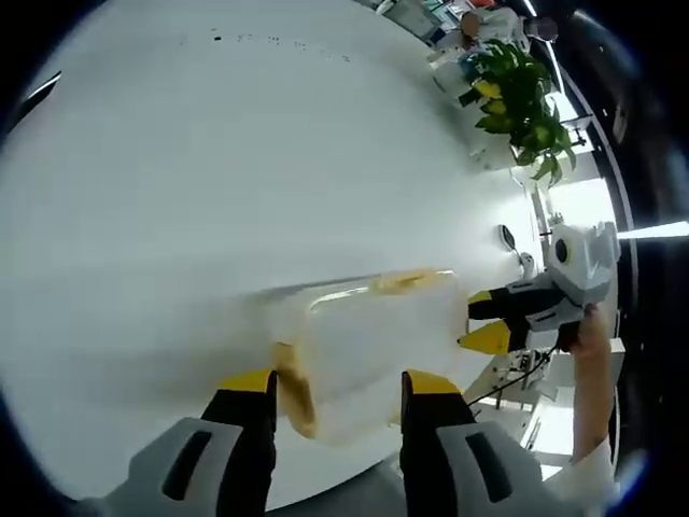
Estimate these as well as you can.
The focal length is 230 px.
Estimate the distance from the camera to point (171, 240). A rough figure will do. Reply in plain English.
Answer:
About 133 millimetres.
For point (272, 385) and point (460, 362), whose distance to the camera is larger? Reply in plain English.
Answer:
Point (460, 362) is further away.
Estimate depth: point (466, 120). A rough figure will do. Reply in plain English.
Answer:
I'd say 444 millimetres.
What's the distance to point (196, 238) from the camera position? A rough figure will do. Reply in plain English.
Answer:
Point (196, 238) sits about 144 millimetres away.
For this image, determine the depth of point (477, 254). A rough figure will do. Reply in plain English.
Answer:
About 369 millimetres from the camera.
Looking at this photo, what's the depth of point (380, 173)? A rough figure will do. Reply in plain English.
Answer:
Looks like 251 millimetres.
